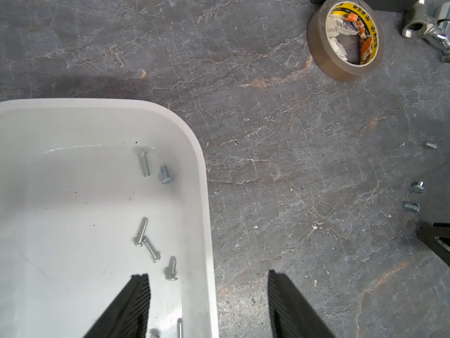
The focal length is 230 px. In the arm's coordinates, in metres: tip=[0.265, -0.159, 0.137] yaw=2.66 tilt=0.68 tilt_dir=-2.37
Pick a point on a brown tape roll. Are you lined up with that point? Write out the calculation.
Brown tape roll: pixel (347, 7)
Where the gripper would land if lowered straight down: (172, 242)
Error right in the picture ≈ 0.211 m
Error up in the picture ≈ 0.261 m
Picture right, in the arm's axes = (cos(yaw), sin(yaw)) = (cos(2.66), sin(2.66)) = (-0.886, 0.463)
Picture up, in the arm's axes = (-sin(yaw), cos(yaw)) = (-0.463, -0.886)
Move = error right · picture right + error up · picture up = 0.211 · (-0.886, 0.463) + 0.261 · (-0.463, -0.886) = (-0.308, -0.134) m
Target = tip + move = (0.265, -0.159) + (-0.308, -0.134) = (-0.043, -0.293) m
Distance to move = √((-0.308)² + (-0.134)²) = 0.336 m
Lined up (within 0.02 m)? 0.336 ≥ 0.02, so no
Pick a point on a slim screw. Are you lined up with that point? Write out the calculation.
Slim screw: pixel (171, 277)
Where the gripper would land if lowered straight down: (172, 242)
Error right in the picture ≈ 0.000 m
Error up in the picture ≈ -0.027 m
Picture right, in the arm's axes = (cos(yaw), sin(yaw)) = (cos(2.66), sin(2.66)) = (-0.886, 0.463)
Picture up, in the arm's axes = (-sin(yaw), cos(yaw)) = (-0.463, -0.886)
Move = error right · picture right + error up · picture up = 0.000 · (-0.886, 0.463) + (-0.027) · (-0.463, -0.886) = (0.013, 0.024) m
Target = tip + move = (0.265, -0.159) + (0.013, 0.024) = (0.278, -0.135) m
Distance to move = √(0.013² + 0.024²) = 0.027 m
Lined up (within 0.02 m)? 0.027 ≥ 0.02, so no
